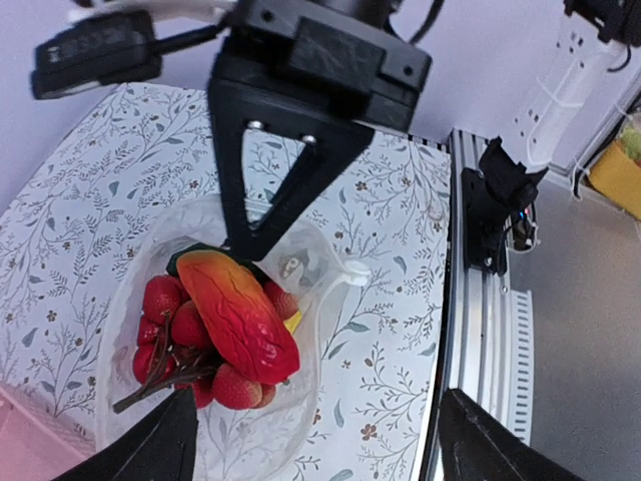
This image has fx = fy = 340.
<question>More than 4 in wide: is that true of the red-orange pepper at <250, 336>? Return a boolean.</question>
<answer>False</answer>
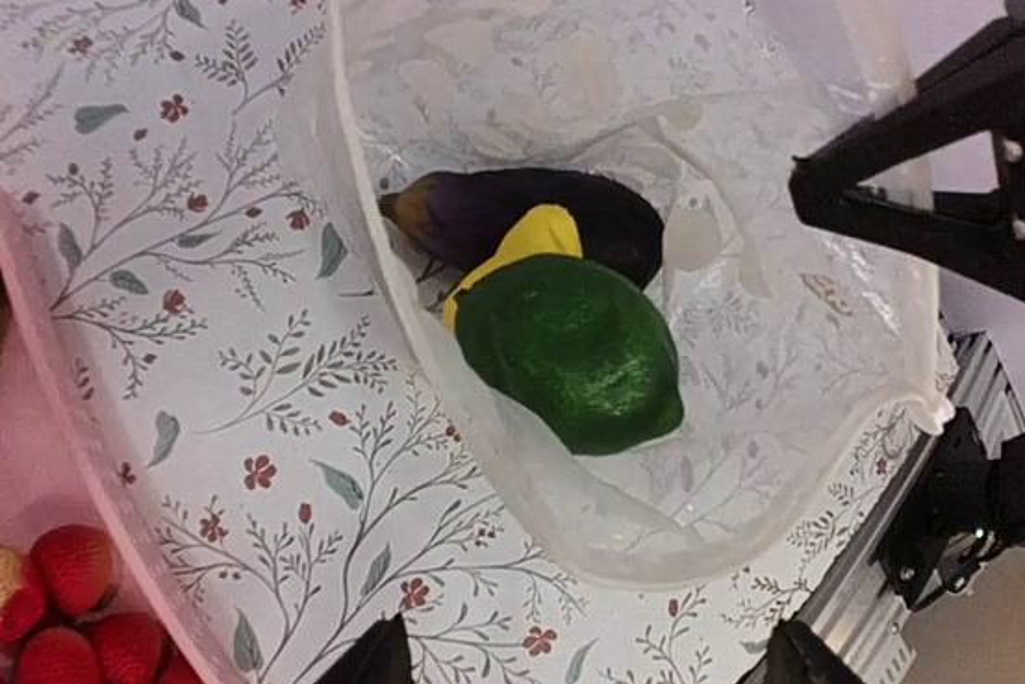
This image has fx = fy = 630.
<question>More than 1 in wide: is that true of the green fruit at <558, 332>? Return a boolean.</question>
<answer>True</answer>
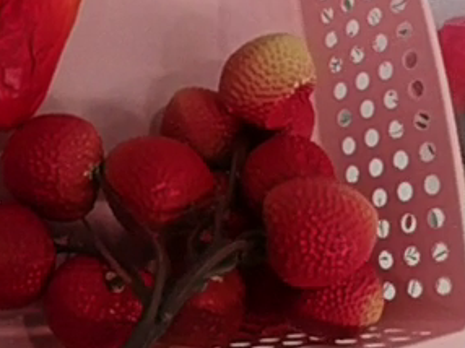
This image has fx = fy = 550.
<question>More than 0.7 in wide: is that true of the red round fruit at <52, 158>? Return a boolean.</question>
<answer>True</answer>
